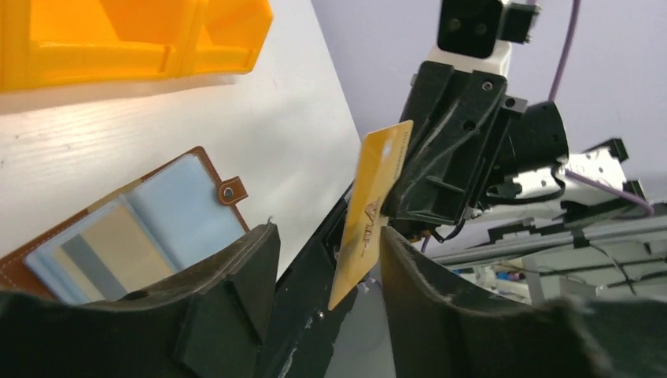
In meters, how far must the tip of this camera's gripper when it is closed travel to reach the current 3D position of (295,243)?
0.29

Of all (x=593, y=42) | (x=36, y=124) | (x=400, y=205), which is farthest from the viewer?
(x=593, y=42)

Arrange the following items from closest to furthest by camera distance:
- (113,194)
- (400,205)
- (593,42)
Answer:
(400,205), (113,194), (593,42)

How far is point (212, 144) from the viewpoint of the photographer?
33.6cm

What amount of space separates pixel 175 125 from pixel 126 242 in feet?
0.38

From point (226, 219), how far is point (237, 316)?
224 mm

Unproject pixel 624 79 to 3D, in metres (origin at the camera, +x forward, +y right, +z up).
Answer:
(0.643, 0.545, 0.217)

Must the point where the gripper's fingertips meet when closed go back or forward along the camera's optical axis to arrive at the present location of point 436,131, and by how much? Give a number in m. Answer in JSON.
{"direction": "forward", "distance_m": 0.056}

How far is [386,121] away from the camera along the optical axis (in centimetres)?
79.6

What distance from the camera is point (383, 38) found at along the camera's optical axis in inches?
28.88

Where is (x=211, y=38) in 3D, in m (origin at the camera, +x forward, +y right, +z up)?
(0.362, -0.136, 0.165)

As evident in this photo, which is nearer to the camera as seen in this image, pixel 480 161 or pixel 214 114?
pixel 480 161

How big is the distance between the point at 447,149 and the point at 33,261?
23.7 cm

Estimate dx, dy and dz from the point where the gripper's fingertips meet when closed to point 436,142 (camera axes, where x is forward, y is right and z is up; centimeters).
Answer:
(5.4, 6.4, 4.7)

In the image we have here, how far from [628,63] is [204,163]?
0.77m

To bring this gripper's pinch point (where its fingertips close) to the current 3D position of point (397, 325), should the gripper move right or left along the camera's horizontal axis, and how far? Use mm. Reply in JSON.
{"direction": "right", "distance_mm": 21}

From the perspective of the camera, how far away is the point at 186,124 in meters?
0.31

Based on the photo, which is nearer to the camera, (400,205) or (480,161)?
(400,205)

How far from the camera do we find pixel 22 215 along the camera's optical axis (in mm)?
184

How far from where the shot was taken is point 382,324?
58.6cm

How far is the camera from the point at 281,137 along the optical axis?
46.4 centimetres

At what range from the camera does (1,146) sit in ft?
0.60

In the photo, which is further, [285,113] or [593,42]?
[593,42]

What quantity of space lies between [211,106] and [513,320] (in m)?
0.36

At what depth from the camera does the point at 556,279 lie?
81.5 centimetres

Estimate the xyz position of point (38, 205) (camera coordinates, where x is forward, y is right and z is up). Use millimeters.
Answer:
(191, -170, -7)

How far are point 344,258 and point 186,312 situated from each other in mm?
102
